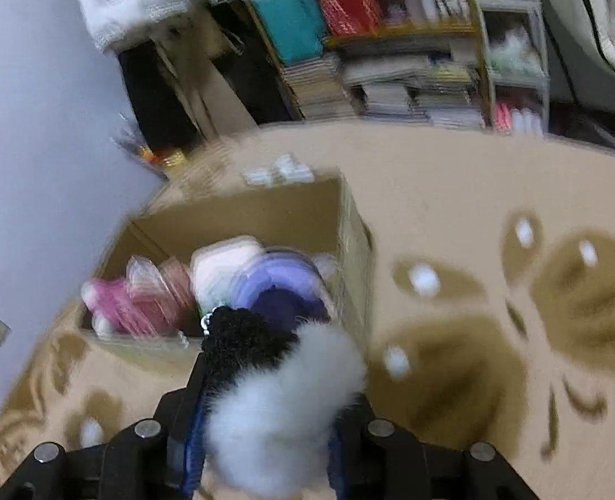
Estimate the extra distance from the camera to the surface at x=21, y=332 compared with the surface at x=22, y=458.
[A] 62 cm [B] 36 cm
A
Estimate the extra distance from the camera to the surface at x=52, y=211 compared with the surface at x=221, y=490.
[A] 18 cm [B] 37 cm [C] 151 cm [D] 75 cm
D
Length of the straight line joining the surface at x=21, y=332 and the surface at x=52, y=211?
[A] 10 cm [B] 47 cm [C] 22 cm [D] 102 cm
B
